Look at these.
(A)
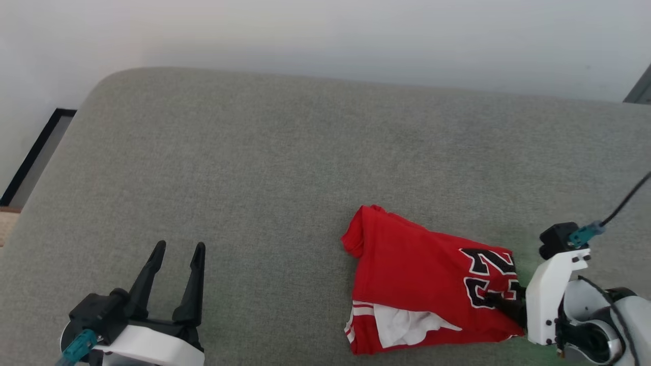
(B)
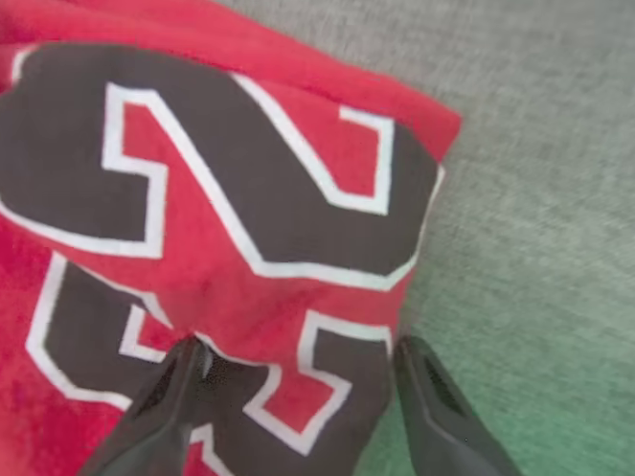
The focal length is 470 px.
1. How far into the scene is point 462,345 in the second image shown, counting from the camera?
Somewhere near 10.1 cm.
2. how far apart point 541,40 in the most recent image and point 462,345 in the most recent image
Around 6.4 cm.
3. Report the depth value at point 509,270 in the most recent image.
The depth is 10.0 cm.
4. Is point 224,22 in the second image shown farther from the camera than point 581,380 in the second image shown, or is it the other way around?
The more distant is point 224,22 in the second image shown.
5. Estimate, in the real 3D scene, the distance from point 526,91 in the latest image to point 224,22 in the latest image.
That's roughly 7.0 cm.
